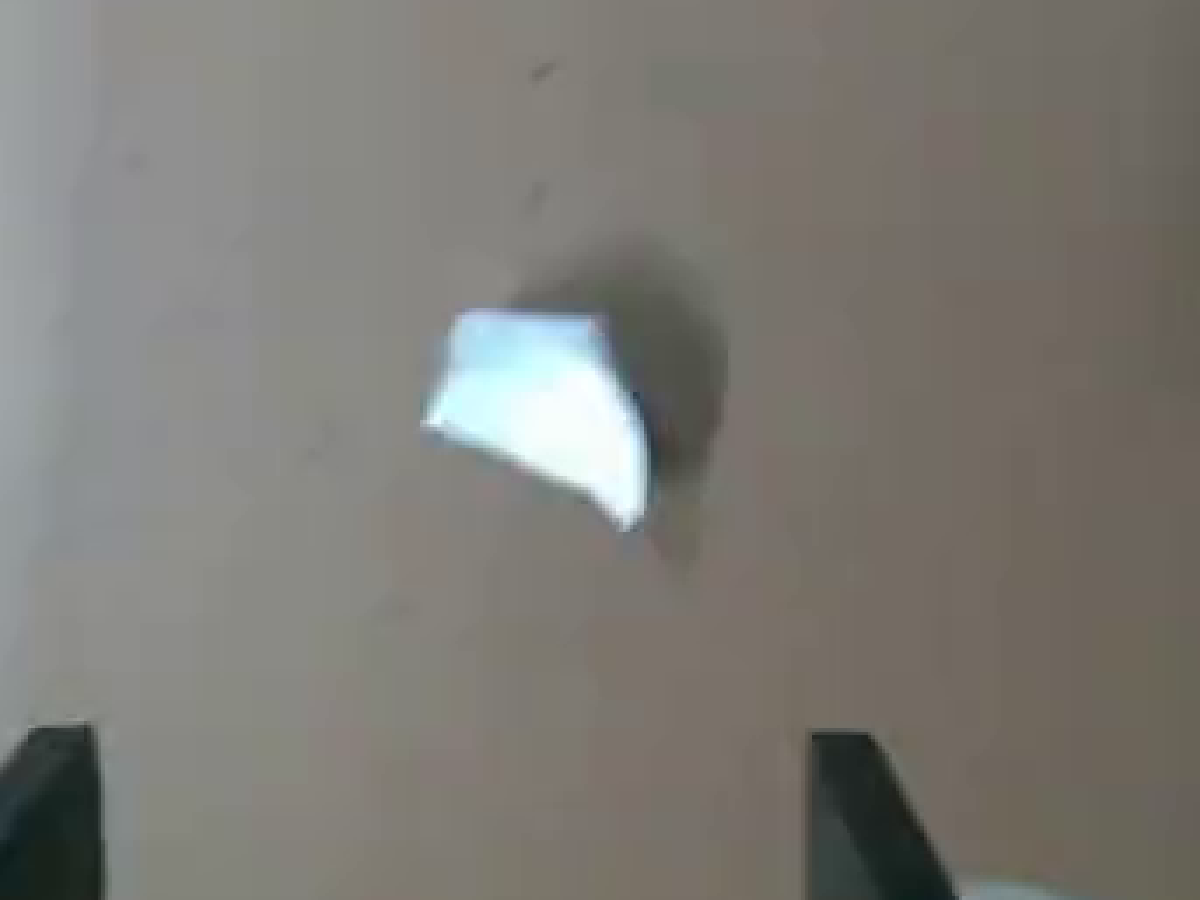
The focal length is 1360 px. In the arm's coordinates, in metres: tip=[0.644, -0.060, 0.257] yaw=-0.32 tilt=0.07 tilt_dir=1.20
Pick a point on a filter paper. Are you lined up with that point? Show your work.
Filter paper: at (540, 411)
Going straight down, the gripper lands at: (508, 432)
Error right in the image: about 0.009 m
Error up in the image: about 0.006 m
Image right, in the arm's axes = (cos(yaw), sin(yaw)) = (cos(-0.32), sin(-0.32)) = (0.949, -0.315)
Image up, in the arm's axes = (-sin(yaw), cos(yaw)) = (0.315, 0.949)
Move = error right * image right + error up * image up = 0.009 * (0.949, -0.315) + 0.006 * (0.315, 0.949) = (0.010, 0.003) m
Target = tip + move = (0.644, -0.060) + (0.010, 0.003) = (0.654, -0.057) m
Distance to move = sqrt(0.010^2 + 0.003^2) = 0.010 m
Lined up (within 0.02 m)? 0.010 < 0.02, so yes
